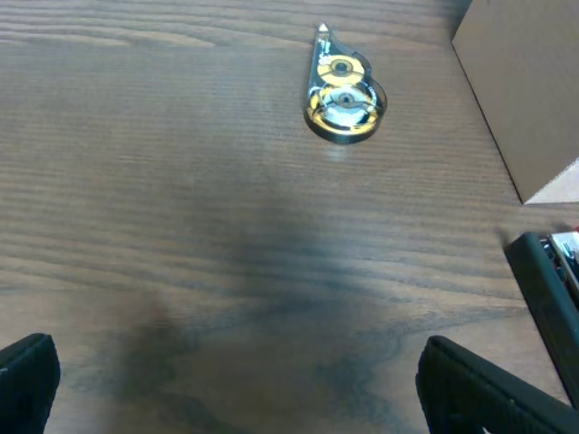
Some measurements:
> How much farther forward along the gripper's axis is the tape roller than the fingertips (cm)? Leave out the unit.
17
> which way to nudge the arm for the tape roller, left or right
right
